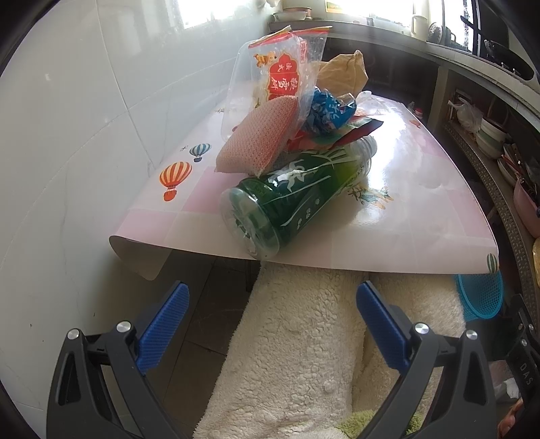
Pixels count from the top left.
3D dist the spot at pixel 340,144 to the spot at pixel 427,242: 13.8 centimeters.
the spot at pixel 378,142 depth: 29.9 centimeters.
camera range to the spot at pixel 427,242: 17.2 centimeters.
